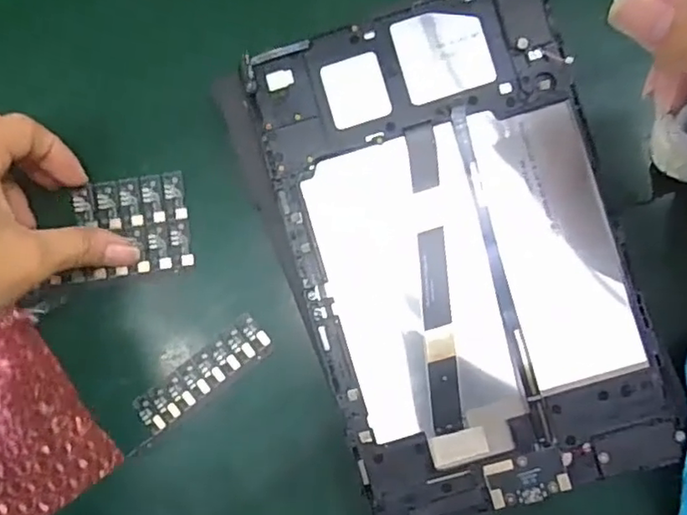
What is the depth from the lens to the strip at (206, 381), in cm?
31.7
